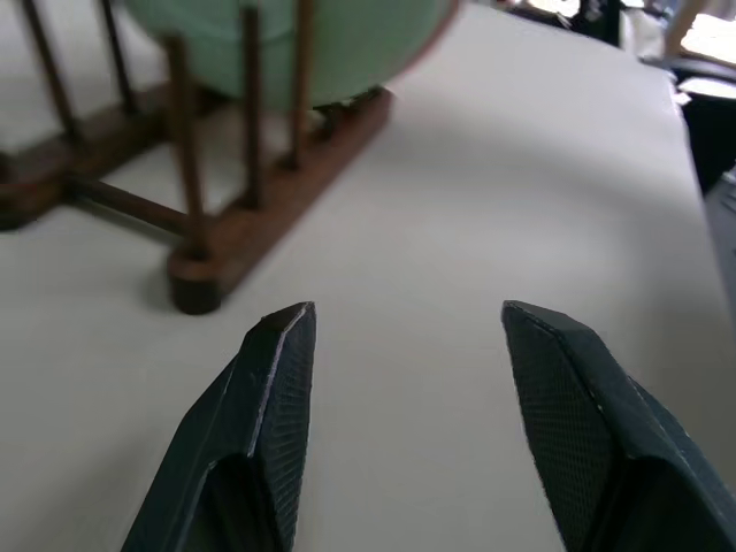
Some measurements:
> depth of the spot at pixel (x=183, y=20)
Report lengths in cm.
21.9
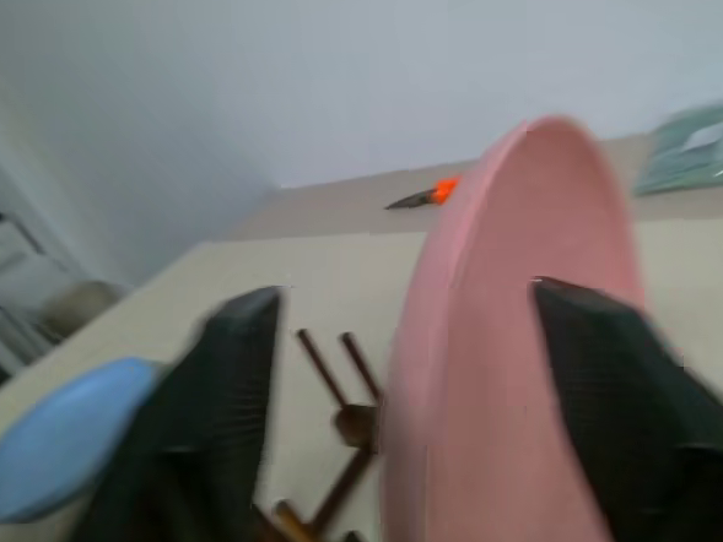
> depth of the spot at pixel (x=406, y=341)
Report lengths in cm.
9.0
